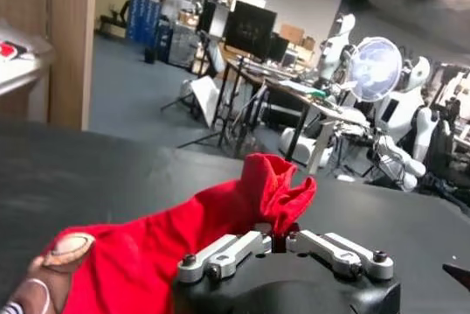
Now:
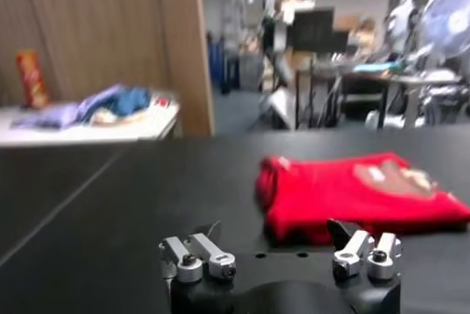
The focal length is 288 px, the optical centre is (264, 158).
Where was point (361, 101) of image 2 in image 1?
[283, 112]
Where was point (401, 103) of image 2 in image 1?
[316, 129]
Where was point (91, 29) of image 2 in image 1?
out of view
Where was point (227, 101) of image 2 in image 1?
[149, 71]
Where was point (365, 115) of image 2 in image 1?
[283, 129]
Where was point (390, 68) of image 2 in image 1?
[313, 93]
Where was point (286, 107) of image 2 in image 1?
[208, 97]
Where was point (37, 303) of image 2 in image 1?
out of view
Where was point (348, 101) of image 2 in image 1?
[271, 108]
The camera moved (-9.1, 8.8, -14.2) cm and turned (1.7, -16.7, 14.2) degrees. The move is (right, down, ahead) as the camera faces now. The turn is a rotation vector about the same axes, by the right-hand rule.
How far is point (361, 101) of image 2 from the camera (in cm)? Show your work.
In image 1: (283, 112)
Lens distortion: small
Without the rotation = (283, 112) rotated by (-1.7, 16.7, -14.2) degrees = (358, 104)
Shift in x = 358 - 361 = -3 px, too small to triangulate
Depth by eye ≈ 400.4 cm
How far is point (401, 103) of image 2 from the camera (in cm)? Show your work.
In image 1: (316, 129)
Lens distortion: small
Without the rotation = (316, 129) rotated by (-1.7, 16.7, -14.2) degrees = (400, 111)
Shift in y = 111 - 103 = 8 px, too small to triangulate
Depth by eye ≈ 301.1 cm
